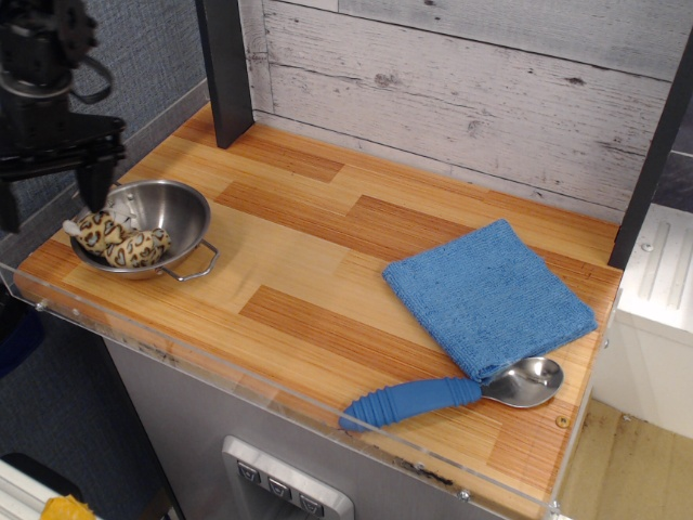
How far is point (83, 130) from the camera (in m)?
0.417
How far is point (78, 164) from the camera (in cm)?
43.0
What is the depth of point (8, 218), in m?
0.417
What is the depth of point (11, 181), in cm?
40.3
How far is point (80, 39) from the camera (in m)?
0.364
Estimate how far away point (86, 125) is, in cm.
42.0
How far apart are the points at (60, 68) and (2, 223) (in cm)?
11.4
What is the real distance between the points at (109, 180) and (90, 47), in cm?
9.5
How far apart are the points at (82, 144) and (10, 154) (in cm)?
5.3
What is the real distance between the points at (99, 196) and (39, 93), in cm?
10.0
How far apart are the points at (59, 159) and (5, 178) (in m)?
0.034
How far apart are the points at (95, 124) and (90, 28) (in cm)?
6.9
